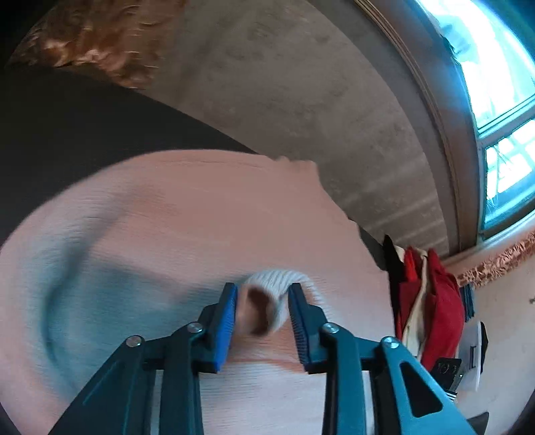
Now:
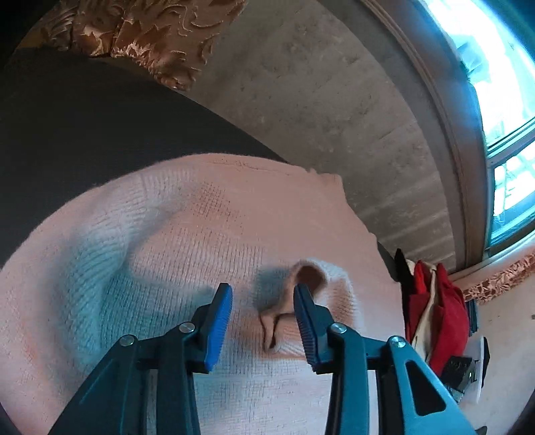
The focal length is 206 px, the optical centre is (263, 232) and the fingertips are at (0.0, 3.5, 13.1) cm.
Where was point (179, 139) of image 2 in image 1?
[135, 140]
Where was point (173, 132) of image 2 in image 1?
[129, 133]
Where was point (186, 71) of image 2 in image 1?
[142, 70]
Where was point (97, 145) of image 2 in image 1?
[58, 155]
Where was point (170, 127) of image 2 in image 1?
[127, 128]
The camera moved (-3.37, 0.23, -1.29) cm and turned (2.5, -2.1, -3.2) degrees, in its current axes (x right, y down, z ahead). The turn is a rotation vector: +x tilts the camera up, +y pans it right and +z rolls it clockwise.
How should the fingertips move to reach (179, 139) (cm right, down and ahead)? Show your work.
In image 1: (135, 140)
Lens distortion: too large to triangulate
Depth by eye: about 20.7 cm
Right of the camera: about -9.8 cm
Down from the camera: about -10.7 cm
From the fingertips = (right, down, depth) - fingertips = (-9.8, -10.7, 20.7) - (0.0, 3.5, 13.1) = (-9.8, -14.2, 7.6) cm
Would closing now pinch that exact spot? no
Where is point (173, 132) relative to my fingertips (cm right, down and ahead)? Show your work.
In image 1: (129, 133)
Lens distortion: too large to triangulate
Depth by eye: about 20.5 cm
Right of the camera: about -10.7 cm
Down from the camera: about -11.8 cm
From the fingertips = (right, down, depth) - fingertips = (-10.7, -11.8, 20.5) - (0.0, 3.5, 13.1) = (-10.7, -15.3, 7.4) cm
Would closing now pinch that exact spot? no
